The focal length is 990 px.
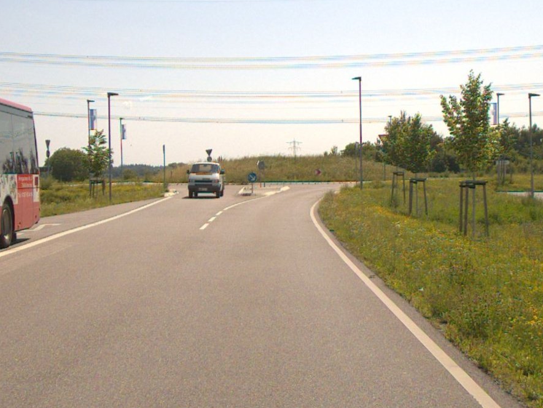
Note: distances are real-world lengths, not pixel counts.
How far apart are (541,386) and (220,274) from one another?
26.3ft

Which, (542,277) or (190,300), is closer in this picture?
(190,300)

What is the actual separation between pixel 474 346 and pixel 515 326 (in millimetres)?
712

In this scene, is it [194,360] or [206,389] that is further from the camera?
[194,360]

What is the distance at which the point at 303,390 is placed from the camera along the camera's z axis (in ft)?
22.7

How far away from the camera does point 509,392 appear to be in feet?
22.8

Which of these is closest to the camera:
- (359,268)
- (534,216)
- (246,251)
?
(359,268)

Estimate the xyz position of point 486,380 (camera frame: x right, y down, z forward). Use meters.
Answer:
(1.58, 1.23, 7.34)

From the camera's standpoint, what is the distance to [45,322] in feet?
32.3

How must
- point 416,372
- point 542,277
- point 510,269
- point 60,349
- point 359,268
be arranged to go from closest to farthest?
point 416,372 → point 60,349 → point 542,277 → point 510,269 → point 359,268

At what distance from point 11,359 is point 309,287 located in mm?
5754

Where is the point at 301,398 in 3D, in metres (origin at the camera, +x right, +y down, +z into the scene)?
(0.20, 1.24, 6.69)

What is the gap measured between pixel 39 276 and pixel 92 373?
24.3ft

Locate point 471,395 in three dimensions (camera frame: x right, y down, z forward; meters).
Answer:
(1.36, 1.24, 6.79)

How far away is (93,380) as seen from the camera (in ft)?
23.7

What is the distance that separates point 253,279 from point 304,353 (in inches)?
226

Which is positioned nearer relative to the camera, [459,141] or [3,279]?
[3,279]

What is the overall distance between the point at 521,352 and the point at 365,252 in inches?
428

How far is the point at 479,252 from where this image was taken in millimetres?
16650

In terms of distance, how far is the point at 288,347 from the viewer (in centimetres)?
865

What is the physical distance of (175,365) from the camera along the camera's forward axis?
7.81m

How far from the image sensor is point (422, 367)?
773cm

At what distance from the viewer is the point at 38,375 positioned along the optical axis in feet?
24.1
